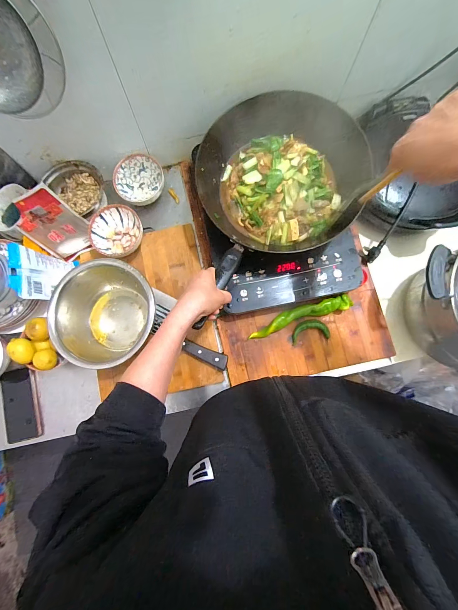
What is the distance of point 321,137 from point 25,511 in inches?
80.84

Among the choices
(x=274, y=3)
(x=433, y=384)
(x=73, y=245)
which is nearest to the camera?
(x=274, y=3)

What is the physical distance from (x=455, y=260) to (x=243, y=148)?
458mm

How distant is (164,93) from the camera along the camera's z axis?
1.800 feet

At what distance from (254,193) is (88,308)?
1.393ft

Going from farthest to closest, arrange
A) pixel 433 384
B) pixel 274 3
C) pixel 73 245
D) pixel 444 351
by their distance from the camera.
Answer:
pixel 433 384, pixel 73 245, pixel 444 351, pixel 274 3

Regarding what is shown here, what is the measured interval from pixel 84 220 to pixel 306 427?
1.976 feet

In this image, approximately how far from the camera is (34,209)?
1.736 ft

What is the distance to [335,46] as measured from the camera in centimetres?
54.3

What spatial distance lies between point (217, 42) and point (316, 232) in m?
0.372

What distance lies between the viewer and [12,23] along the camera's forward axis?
31.6 cm

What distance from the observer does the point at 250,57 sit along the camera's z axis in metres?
0.525

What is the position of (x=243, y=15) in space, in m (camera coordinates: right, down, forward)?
(0.020, -0.469, 0.472)

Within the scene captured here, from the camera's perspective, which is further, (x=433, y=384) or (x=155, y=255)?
(x=433, y=384)

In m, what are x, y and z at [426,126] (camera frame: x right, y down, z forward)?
(0.204, -0.184, 0.304)

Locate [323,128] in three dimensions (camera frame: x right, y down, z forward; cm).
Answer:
(18.1, -33.9, 55.6)

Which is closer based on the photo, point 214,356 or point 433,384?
point 214,356

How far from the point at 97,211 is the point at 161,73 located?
0.285 meters

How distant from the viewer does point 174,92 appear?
21.74 inches

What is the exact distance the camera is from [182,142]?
2.177ft

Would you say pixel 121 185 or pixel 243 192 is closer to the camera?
pixel 243 192

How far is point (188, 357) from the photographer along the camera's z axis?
58.4cm

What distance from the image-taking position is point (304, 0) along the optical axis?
474mm
